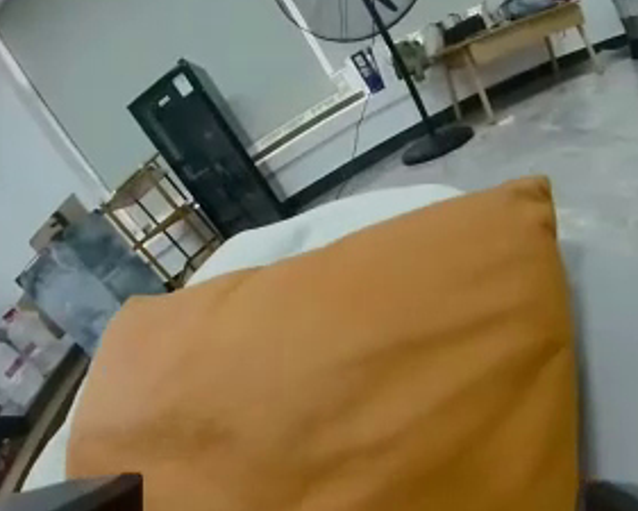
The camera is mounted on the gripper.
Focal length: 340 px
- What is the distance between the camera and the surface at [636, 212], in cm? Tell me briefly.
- Measured from the camera, the surface at [636, 212] is 63.5cm away.
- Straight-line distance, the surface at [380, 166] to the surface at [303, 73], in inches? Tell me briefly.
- The surface at [380, 166] and the surface at [303, 73] are 33.6in apart.
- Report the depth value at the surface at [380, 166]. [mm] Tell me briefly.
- From where the picture was taken, the surface at [380, 166] is about 2155mm away.
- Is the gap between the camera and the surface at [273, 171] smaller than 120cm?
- No.
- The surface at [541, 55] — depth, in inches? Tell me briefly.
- In this image, the depth of the surface at [541, 55] is roughly 80.6in.
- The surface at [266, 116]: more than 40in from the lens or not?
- Yes.
